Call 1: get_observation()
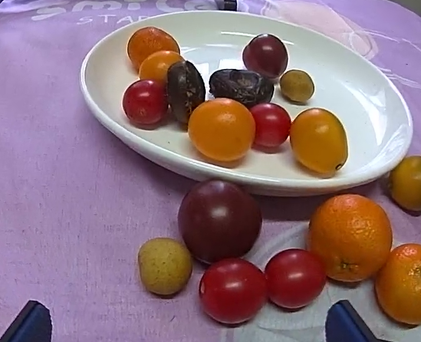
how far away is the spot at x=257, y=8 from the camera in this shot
18.4 inches

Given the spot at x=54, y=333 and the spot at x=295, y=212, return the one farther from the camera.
The spot at x=295, y=212

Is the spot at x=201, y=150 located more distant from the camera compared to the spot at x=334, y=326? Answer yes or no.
Yes

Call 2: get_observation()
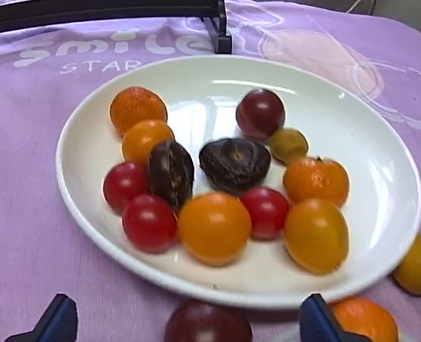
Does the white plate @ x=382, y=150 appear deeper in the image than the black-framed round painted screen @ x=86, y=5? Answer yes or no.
No

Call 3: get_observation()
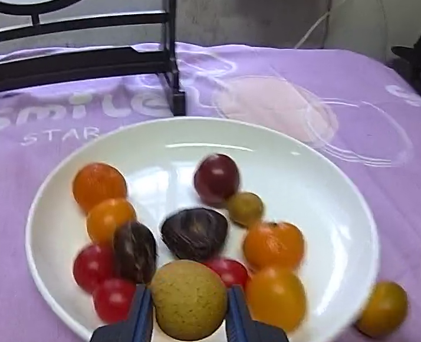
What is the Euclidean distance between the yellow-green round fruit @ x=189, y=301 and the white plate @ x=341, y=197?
8.5 inches

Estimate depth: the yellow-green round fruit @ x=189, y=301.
4.3 inches

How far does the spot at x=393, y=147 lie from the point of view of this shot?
16.1 inches

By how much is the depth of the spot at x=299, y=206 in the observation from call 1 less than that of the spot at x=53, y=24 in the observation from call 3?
7.0 inches

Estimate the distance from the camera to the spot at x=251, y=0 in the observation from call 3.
41.6 inches

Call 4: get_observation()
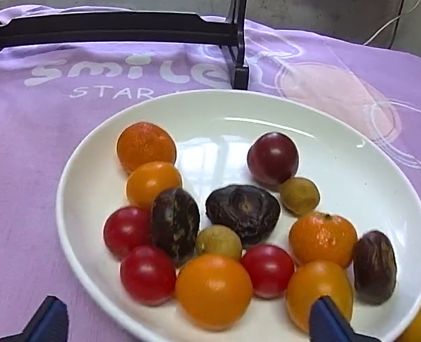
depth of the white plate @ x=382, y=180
10.8 inches

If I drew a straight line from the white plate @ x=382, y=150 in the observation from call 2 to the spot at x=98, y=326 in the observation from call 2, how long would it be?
9.5 inches

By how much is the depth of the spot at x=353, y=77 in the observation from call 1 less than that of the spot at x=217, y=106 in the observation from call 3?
5.1 inches

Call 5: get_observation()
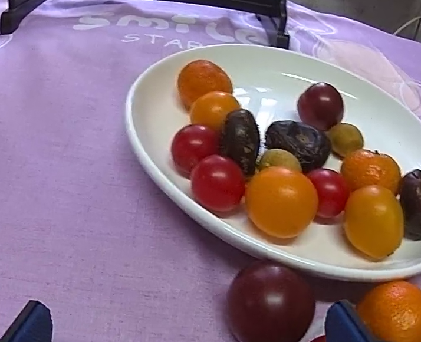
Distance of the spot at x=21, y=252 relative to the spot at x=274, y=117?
8.4 inches

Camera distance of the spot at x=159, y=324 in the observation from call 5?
6.1 inches

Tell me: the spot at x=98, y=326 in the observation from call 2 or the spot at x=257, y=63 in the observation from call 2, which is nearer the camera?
The spot at x=98, y=326 in the observation from call 2

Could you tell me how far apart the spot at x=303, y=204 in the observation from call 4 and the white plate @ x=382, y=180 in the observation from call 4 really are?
3.4 inches

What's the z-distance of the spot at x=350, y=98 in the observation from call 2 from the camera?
12.0 inches

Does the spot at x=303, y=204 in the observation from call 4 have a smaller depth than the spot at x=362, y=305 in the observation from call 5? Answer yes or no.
No

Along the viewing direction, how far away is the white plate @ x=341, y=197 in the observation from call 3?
11.4 inches

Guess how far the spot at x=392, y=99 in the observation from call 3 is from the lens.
20.4 inches

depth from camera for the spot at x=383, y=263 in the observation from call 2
6.9 inches

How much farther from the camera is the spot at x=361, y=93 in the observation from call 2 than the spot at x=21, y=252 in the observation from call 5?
8.4 inches

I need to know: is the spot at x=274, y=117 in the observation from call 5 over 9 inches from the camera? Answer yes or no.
Yes

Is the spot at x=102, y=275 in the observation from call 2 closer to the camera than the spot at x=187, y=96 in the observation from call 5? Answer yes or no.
Yes

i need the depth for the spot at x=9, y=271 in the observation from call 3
8.9 inches

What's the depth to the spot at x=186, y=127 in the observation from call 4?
12.1 inches

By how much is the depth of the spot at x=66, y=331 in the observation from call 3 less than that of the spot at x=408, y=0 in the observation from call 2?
33.5 inches

